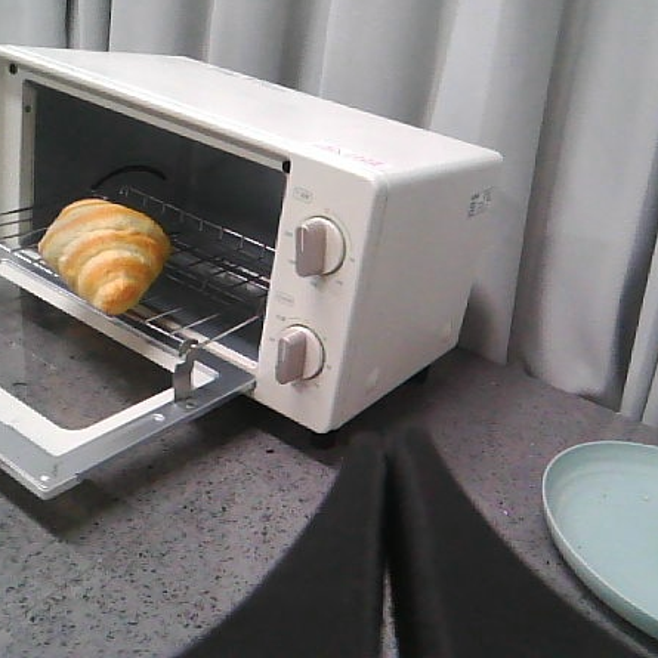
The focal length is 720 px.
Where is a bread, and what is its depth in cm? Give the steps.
Location: (107, 247)
Opposite edges: (74, 290), (134, 210)
Size in the image = sqrt((134 - 74)^2 + (290 - 210)^2) = 100 px
Physical size: about 7.0 cm
Depth = focal length * physical size / size in the image = 720 * 7.0 / 100 = 50.4 cm
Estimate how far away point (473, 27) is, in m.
0.641
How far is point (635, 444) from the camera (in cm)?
55.6
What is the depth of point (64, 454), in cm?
40.1
